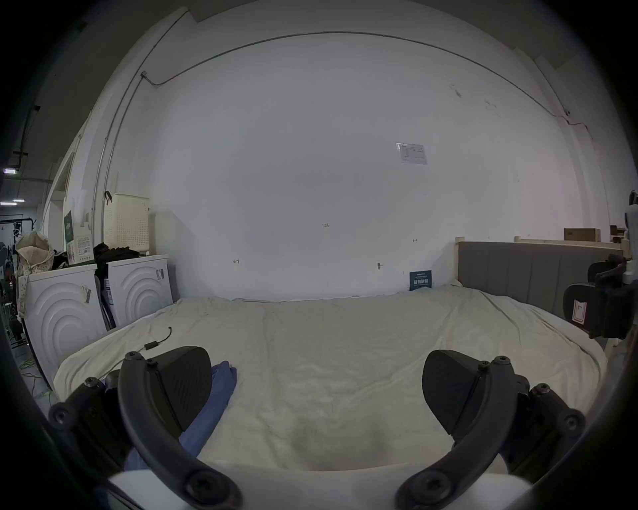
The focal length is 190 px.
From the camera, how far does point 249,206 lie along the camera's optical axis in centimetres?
122.8

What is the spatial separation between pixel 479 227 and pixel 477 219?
7.2 cm

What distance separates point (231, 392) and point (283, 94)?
1815 mm

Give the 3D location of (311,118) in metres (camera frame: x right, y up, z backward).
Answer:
(-0.059, 1.011, -1.151)

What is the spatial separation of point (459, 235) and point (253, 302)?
1.529m

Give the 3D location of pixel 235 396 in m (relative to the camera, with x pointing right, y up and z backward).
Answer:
(-0.200, -0.335, -0.340)

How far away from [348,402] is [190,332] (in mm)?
693

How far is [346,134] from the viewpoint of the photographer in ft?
3.779

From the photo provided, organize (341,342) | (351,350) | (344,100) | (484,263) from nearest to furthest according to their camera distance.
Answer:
(351,350) < (341,342) < (484,263) < (344,100)

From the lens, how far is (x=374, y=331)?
0.652 m

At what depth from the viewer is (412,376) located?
1.251 feet

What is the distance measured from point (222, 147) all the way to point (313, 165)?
2.508 feet

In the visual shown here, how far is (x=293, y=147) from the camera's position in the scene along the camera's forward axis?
1.178 metres

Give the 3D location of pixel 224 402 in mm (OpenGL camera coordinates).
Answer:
(-214, -334, -309)

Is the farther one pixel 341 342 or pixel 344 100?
pixel 344 100

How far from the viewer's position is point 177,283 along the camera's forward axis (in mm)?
1309

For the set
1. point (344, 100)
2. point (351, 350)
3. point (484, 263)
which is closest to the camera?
point (351, 350)

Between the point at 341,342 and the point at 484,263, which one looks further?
the point at 484,263

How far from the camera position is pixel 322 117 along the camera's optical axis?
1.146m

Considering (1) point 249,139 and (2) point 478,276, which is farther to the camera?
(1) point 249,139

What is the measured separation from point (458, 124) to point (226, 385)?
217.7 cm

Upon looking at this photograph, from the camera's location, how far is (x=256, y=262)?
4.106ft

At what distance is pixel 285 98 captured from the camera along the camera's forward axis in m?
1.140
